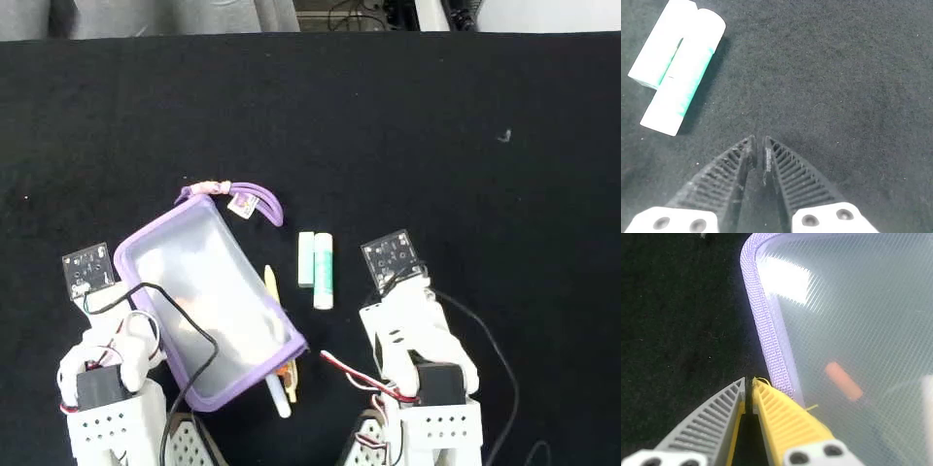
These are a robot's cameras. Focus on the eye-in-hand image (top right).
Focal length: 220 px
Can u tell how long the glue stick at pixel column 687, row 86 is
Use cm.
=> about 8.2 centimeters
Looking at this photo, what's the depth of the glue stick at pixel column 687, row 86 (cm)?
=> about 13.4 centimeters
